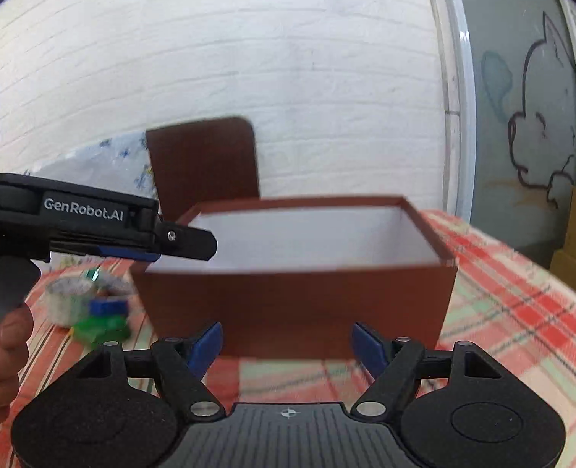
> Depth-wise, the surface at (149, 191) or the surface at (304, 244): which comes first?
The surface at (304, 244).
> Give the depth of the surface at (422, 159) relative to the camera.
About 62.9 centimetres.
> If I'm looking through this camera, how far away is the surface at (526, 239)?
About 77.0 centimetres.
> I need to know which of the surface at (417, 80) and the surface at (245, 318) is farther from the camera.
The surface at (417, 80).
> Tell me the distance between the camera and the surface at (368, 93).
About 55.6 centimetres.
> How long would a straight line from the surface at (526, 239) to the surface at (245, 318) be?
About 105.7 centimetres.
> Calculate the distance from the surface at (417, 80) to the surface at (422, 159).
About 20.1 centimetres.
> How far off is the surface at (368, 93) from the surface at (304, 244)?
About 39.6 centimetres.
